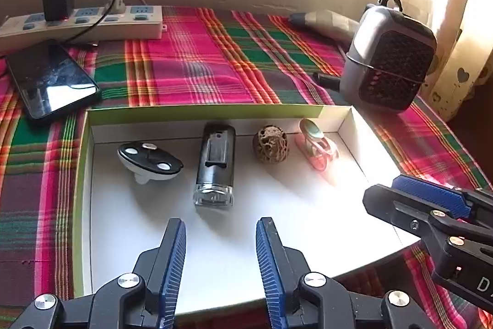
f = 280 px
A vertical line starts at the photo's centre and slides sideways. To reach a side edge without ever crossing the power strip at 78,29, which way should it slide, right or left? Format: JSON Answer: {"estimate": "right"}
Which direction, right or left as seen in the image, should the phone at 53,86 be nudged to get it closer to the brown wrinkled ball at 271,141? Format: JSON Answer: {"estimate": "right"}
If this photo were flipped left to right, would the power strip at 78,29 appear to the right or left of the pink clip at 316,145? Format: JSON Answer: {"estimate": "right"}
A puck slides from the black-and-white oval disc at 149,161 horizontally toward the right border of the image. Will it go over the image's central vertical line? Format: JSON Answer: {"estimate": "yes"}
If a scanner swept across the photo starting from its left edge, which would it reach first, the brown wrinkled ball at 271,141 or the black-and-white oval disc at 149,161? Format: JSON Answer: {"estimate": "the black-and-white oval disc"}
